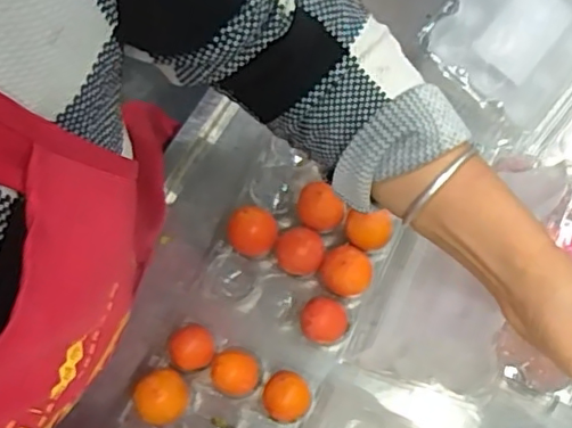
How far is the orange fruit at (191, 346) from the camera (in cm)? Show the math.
Edges: (190, 323), (190, 374)
Actual size ≈ 4.6 cm
Apparent size = 374 - 323 = 51 px
Focal length ≈ 650 px
Depth = focal length * actual size / apparent size = 650 * 4.6 / 51 = 58.6 cm
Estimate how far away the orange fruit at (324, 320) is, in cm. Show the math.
Edges: (324, 295), (324, 346)
Actual size ≈ 4.5 cm
Apparent size = 346 - 295 = 51 px
Depth = focal length * actual size / apparent size = 650 * 4.5 / 51 = 57.4 cm
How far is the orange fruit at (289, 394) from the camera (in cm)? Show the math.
Edges: (285, 370), (285, 424)
Actual size ≈ 4.7 cm
Apparent size = 424 - 370 = 54 px
Depth = focal length * actual size / apparent size = 650 * 4.7 / 54 = 56.6 cm
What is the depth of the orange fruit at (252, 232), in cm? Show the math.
Edges: (252, 205), (252, 259)
Actual size ≈ 5.0 cm
Apparent size = 259 - 205 = 54 px
Depth = focal length * actual size / apparent size = 650 * 5.0 / 54 = 60.2 cm
